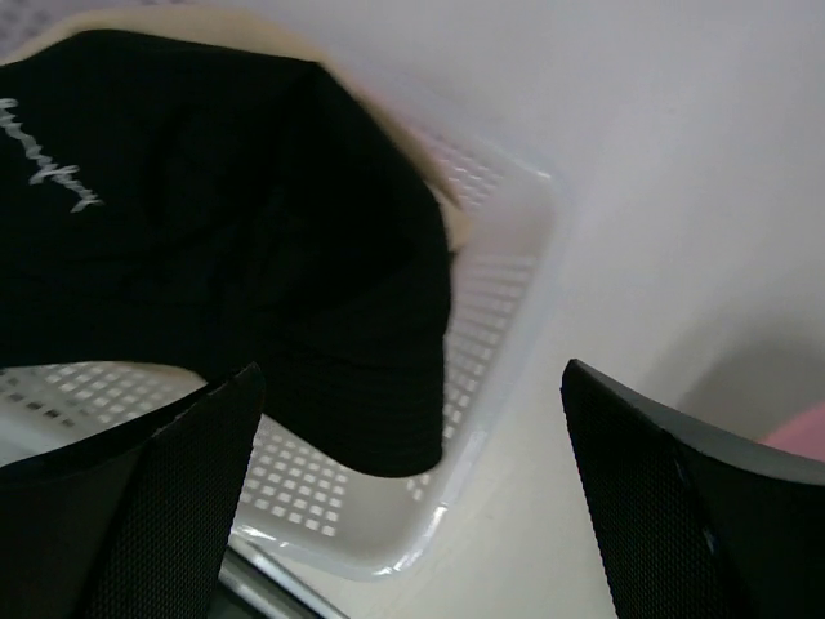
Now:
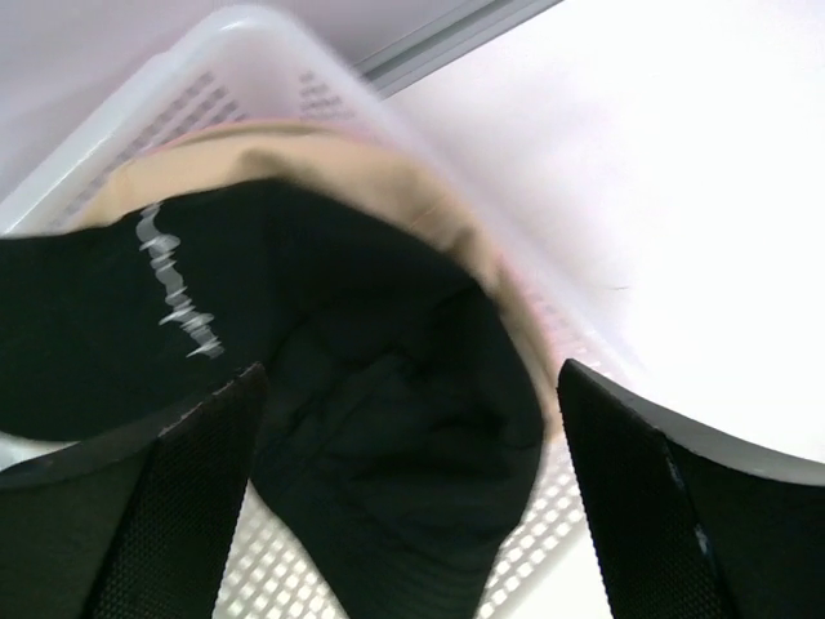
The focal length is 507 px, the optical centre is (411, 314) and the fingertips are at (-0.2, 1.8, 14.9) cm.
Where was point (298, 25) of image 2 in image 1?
out of view
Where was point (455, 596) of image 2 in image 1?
[421, 393]
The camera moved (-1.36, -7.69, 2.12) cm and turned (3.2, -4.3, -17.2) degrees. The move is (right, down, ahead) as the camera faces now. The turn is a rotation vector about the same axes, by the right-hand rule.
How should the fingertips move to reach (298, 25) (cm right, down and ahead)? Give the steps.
Same point in image 1: out of view, so can't triangulate
Estimated depth ≈ 27.1 cm
Right of the camera ≈ -6.1 cm
Down from the camera ≈ -15.6 cm
From the fingertips = (right, down, depth) - fingertips = (-6.1, -15.6, 27.1) - (-0.2, 1.8, 14.9) = (-5.9, -17.4, 12.2) cm
Between the fingers? no
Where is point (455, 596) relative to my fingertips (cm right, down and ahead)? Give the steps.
Same point in image 1: (421, 393)
Lens distortion: small
Without the rotation = (421, 393) rotated by (-3.2, 4.3, 17.2) degrees = (430, 427)
Shift in y = 427 - 596 = -169 px
Pixels from centre = 427 - 314 = 113 px
Depth = (focal length · move down - pixels from centre · move ahead) / shift = (507 · (-7.69) - 113 · 2.12) / (-169) = (-3898.83 - 239.56) / (-169) = -4138.39 / (-169) = 24.5 cm
Right of the camera = (x - centre x) · depth / focal length = (455 - 411) · 24.5 / 507 = 2.1 cm
Down from the camera = (y - centre y) · depth / focal length = (596 - 314) · 24.5 / 507 = 13.6 cm
From the fingertips = (right, down, depth) - fingertips = (2.1, 13.6, 24.5) - (-0.2, 1.8, 14.9) = (2.3, 11.8, 9.6) cm
Between the fingers? no
